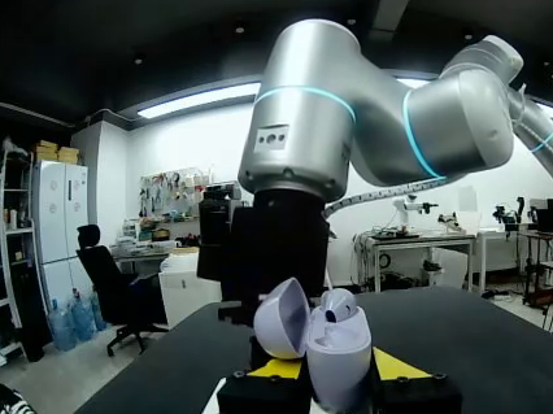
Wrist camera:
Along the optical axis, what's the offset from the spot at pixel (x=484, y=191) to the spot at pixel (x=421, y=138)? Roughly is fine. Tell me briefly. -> Looks like -2.4 meters.
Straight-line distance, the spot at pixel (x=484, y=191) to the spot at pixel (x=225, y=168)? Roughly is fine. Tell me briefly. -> 3.2 meters or so.
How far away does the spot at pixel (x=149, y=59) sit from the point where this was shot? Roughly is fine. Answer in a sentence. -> The depth is 2.9 meters.
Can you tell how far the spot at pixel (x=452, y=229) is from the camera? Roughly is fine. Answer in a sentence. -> It's about 2.1 meters away.
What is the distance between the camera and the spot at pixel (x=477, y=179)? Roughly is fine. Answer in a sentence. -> The camera is 2.7 meters from the spot at pixel (x=477, y=179).
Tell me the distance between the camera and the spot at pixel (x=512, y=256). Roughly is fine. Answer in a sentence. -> That's 2.6 meters.
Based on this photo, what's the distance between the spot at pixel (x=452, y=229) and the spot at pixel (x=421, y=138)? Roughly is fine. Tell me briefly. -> Looks like 2.4 meters.
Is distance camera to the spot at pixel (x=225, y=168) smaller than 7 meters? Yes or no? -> yes
